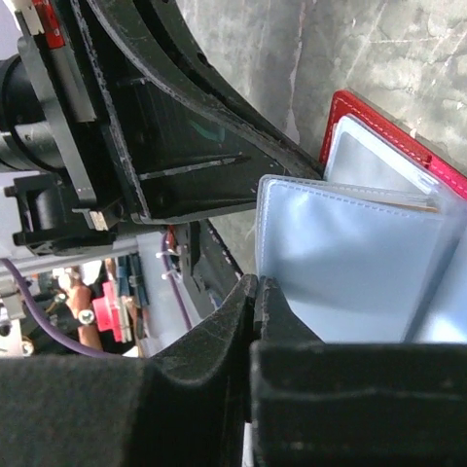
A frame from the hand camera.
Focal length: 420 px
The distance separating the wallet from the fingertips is 5 cm.
